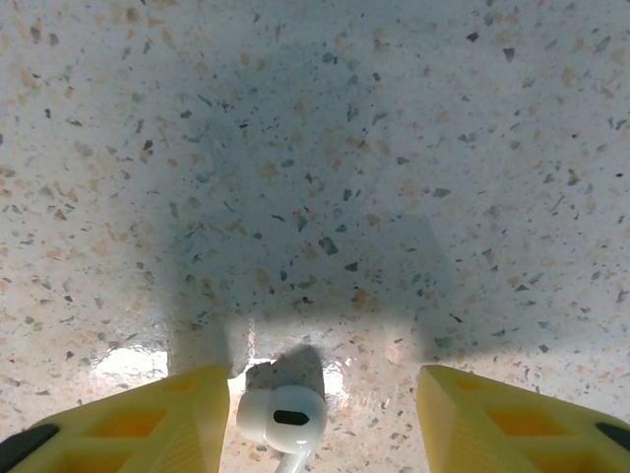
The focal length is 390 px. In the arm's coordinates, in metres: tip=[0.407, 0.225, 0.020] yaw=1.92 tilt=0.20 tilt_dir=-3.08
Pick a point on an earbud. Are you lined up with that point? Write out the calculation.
Earbud: at (285, 418)
Spot straight below the gripper: (321, 379)
Gap right in the picture ~ -0.009 m
Gap up in the picture ~ -0.005 m
Picture right, in the arm's axes = (cos(yaw), sin(yaw)) = (cos(1.92), sin(1.92)) = (-0.342, 0.940)
Picture up, in the arm's axes = (-sin(yaw), cos(yaw)) = (-0.940, -0.342)
Move = gap right * picture right + gap up * picture up = -0.009 * (-0.342, 0.940) + (-0.005) * (-0.940, -0.342) = (0.008, -0.007) m
New position = tip + move = (0.407, 0.225) + (0.008, -0.007) = (0.415, 0.218) m
Distance to move = sqrt(0.008**2 + (-0.007)**2) = 0.011 m
Lined up (within 0.02 m)? 0.011 < 0.02, so yes
